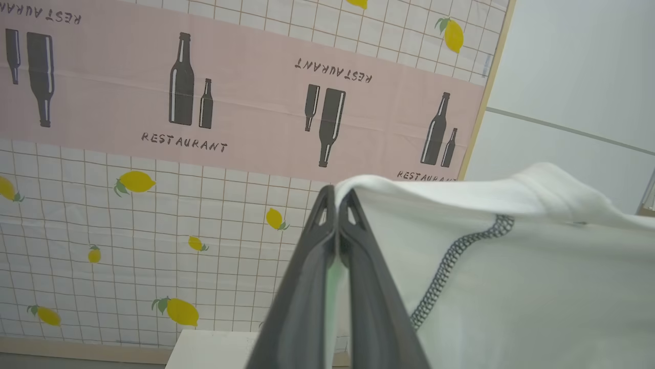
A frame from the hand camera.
**Question:** When you look at this photo, can you tell me which of the two, the spot at pixel x=454, y=105 or the spot at pixel x=212, y=50, is positioned farther away from the camera that took it?
**Answer:** the spot at pixel x=454, y=105

**Question:** Less than 500 millimeters between the lens and the spot at pixel x=262, y=287?
**Answer:** nope

**Question:** Measure how far the spot at pixel x=454, y=105 and the spot at pixel x=435, y=81 are from each other. Measure in millimetres.
**Answer:** about 80 millimeters

**Question:** Find the distance between the spot at pixel x=435, y=81 and the camera. Measure in millimetres.
**Answer:** about 597 millimeters

**Question:** camera to the spot at pixel x=494, y=61 distance pls
Measure in millimetres.
**Answer:** about 611 millimeters

**Question:** What's the z-distance of the spot at pixel x=268, y=81 from the camera (millimetres)?
**Answer:** about 528 millimeters

